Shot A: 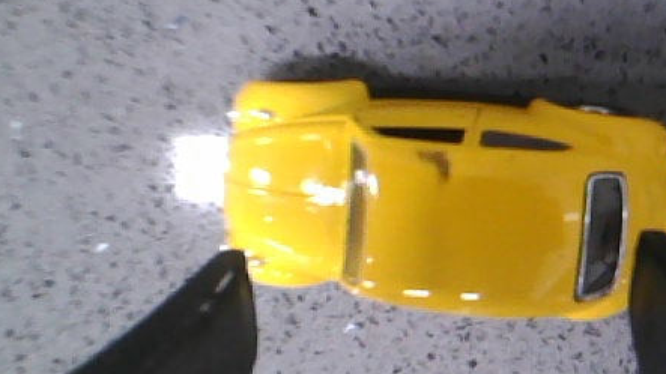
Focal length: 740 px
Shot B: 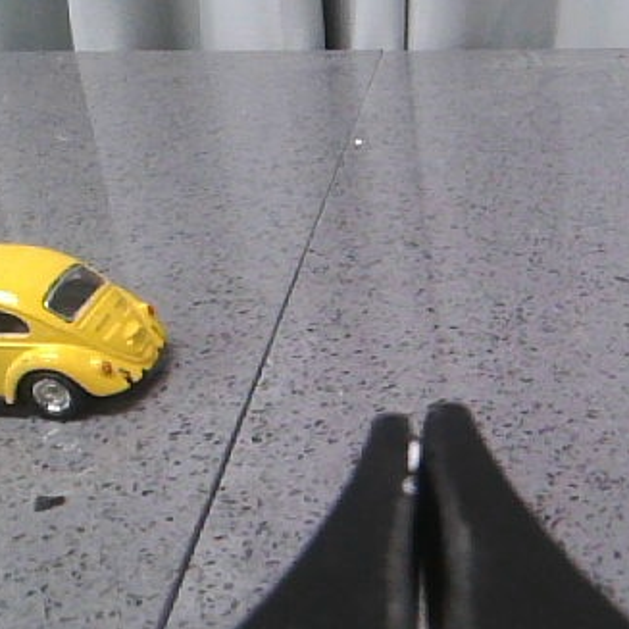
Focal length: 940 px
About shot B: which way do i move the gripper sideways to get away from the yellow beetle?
Right
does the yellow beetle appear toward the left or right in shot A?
Right
